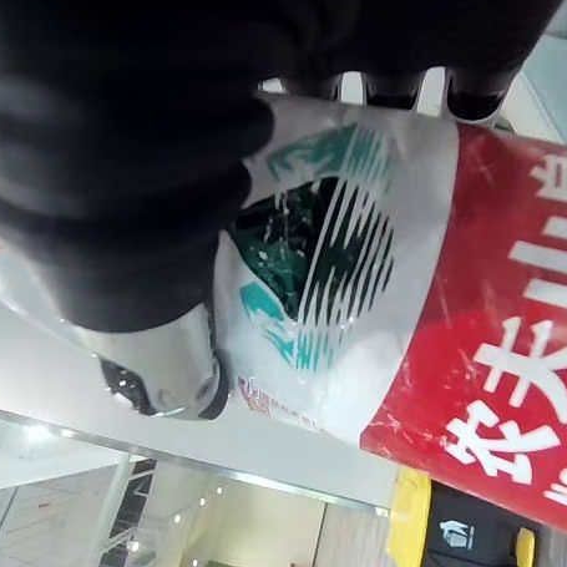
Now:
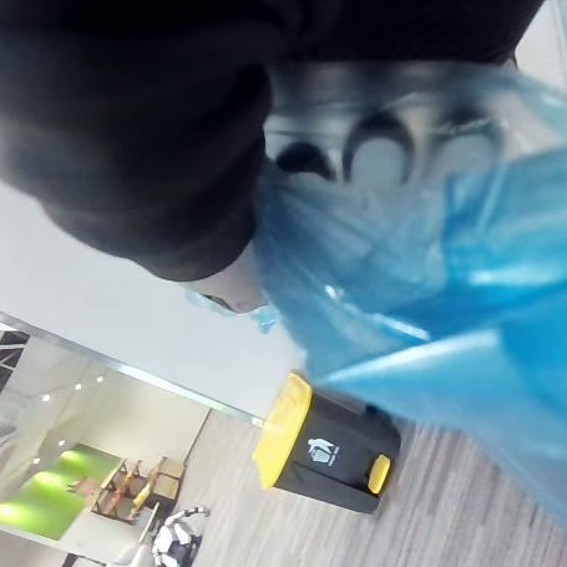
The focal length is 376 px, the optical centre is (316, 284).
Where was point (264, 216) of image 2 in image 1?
hidden
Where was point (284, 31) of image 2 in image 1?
on the gripper
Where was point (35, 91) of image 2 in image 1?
on the gripper
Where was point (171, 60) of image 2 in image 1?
on the gripper
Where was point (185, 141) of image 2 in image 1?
on the gripper
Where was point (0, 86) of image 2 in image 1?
on the gripper
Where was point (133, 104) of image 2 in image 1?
on the gripper
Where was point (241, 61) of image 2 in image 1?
on the gripper
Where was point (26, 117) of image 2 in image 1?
on the gripper
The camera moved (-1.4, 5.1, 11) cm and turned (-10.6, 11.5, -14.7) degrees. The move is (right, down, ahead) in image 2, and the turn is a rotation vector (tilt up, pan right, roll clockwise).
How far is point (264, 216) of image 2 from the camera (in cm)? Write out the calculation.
In image 1: hidden, so can't triangulate
Depth by eye: about 17.3 cm
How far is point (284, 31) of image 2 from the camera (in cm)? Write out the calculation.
In image 1: it moves with the camera, so can't triangulate
Depth by eye: about 10.9 cm
